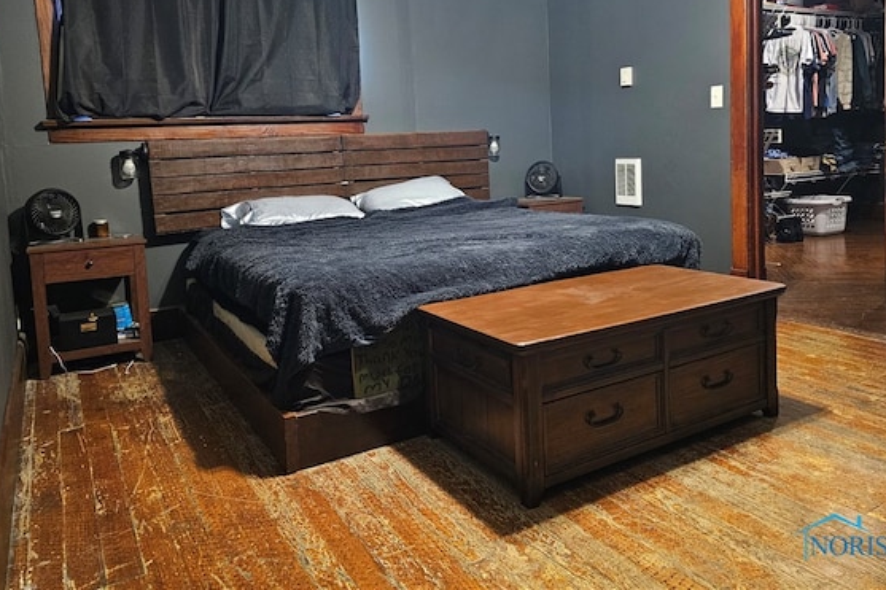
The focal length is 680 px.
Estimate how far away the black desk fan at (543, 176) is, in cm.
491.4
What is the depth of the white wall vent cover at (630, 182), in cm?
452.0
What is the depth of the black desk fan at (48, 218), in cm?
334.2
